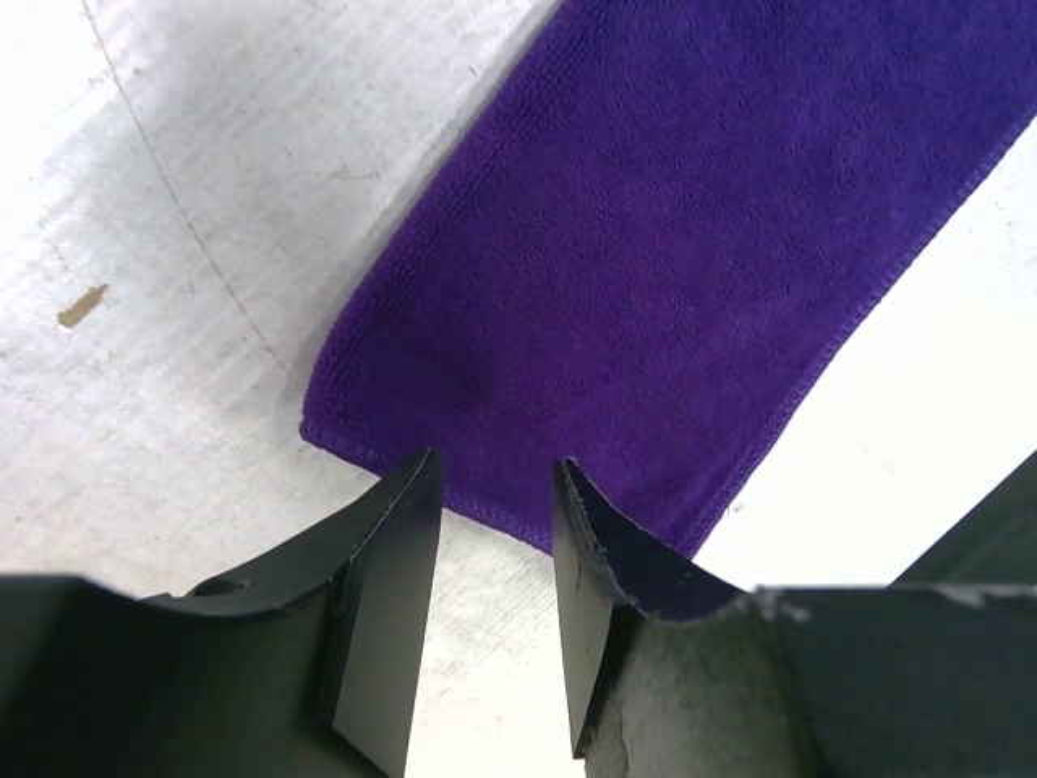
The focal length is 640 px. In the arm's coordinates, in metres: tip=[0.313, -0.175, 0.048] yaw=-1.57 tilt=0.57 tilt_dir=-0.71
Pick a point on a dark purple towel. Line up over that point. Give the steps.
Dark purple towel: at (697, 185)
Going straight down, the gripper lands at: (454, 410)
Error right in the image ≈ 0.071 m
Error up in the image ≈ 0.056 m
Image right, in the arm's axes = (cos(yaw), sin(yaw)) = (cos(-1.57), sin(-1.57)) = (0.001, -1.000)
Image up, in the arm's axes = (-sin(yaw), cos(yaw)) = (1.000, 0.001)
Move = error right × image right + error up × image up = 0.071 × (0.001, -1.000) + 0.056 × (1.000, 0.001) = (0.056, -0.071) m
New position = tip + move = (0.313, -0.175) + (0.056, -0.071) = (0.369, -0.246) m
Length of the move = √(0.056² + (-0.071)²) = 0.090 m
Lined up before the move (within 0.02 m)? 0.090 ≥ 0.02, so no
